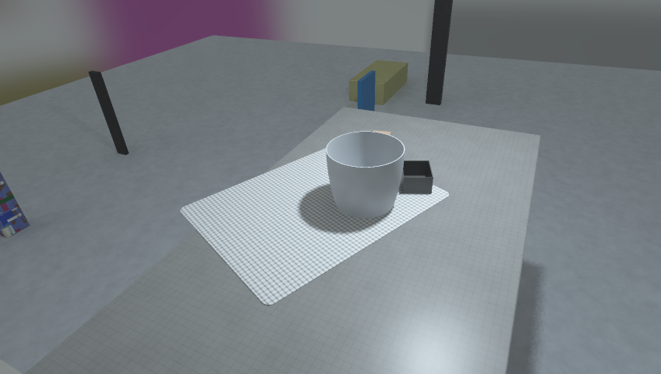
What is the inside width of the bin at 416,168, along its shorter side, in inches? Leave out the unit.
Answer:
3
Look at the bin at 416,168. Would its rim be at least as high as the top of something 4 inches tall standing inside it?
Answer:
No
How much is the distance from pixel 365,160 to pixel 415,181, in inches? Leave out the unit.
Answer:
5
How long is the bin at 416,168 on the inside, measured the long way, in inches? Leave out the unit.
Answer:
3
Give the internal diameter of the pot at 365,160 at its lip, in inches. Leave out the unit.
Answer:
7
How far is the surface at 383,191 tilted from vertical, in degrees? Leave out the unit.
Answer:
6
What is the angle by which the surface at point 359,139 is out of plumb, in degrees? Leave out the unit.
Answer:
1
